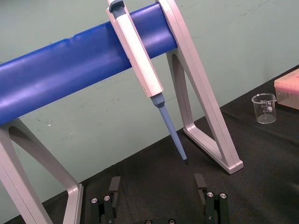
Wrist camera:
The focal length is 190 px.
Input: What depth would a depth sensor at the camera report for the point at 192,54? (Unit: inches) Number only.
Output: 10
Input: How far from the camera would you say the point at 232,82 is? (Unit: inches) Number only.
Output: 30
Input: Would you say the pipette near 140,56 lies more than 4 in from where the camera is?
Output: yep
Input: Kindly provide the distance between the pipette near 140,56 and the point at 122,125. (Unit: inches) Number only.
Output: 19
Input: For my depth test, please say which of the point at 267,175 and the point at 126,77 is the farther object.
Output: point at 126,77
